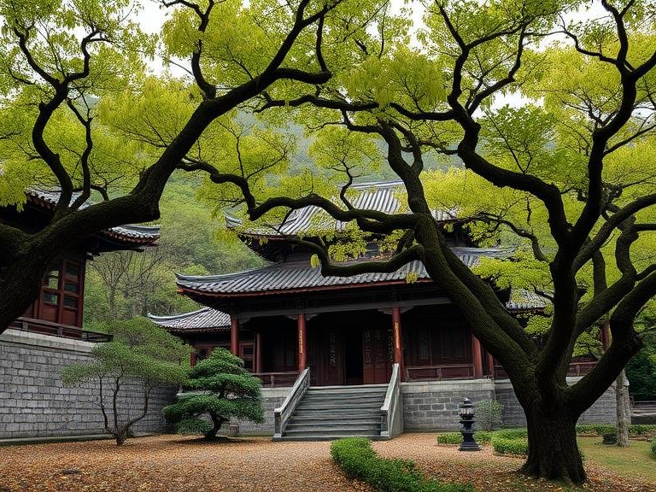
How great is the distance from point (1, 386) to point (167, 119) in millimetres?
8177

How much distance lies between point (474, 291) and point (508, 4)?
399cm

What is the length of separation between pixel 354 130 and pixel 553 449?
216 inches

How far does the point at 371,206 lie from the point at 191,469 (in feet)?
51.4

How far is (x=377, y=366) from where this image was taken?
20763 mm

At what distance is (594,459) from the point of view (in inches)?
454

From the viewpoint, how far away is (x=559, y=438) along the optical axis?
7408 mm

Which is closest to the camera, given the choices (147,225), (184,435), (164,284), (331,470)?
(331,470)

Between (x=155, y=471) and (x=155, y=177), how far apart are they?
436 centimetres

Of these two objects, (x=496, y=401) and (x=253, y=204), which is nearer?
(x=253, y=204)

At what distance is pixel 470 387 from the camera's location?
1750 cm

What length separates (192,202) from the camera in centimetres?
4321

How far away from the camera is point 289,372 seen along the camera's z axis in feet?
62.3

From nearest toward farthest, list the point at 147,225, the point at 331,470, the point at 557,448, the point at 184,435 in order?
1. the point at 557,448
2. the point at 331,470
3. the point at 184,435
4. the point at 147,225

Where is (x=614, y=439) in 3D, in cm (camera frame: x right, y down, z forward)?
(726, 490, 1512)

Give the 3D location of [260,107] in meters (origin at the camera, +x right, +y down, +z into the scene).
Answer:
(-1.10, -2.24, 9.59)

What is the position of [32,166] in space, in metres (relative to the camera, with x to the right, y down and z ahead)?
(-4.91, -1.31, 9.83)

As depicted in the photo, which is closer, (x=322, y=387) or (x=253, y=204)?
(x=253, y=204)

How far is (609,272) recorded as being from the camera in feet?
41.6

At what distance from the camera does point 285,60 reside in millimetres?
8152

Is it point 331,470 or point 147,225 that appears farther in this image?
point 147,225

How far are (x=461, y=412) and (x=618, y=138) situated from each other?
20.1ft

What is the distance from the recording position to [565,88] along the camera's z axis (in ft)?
27.6
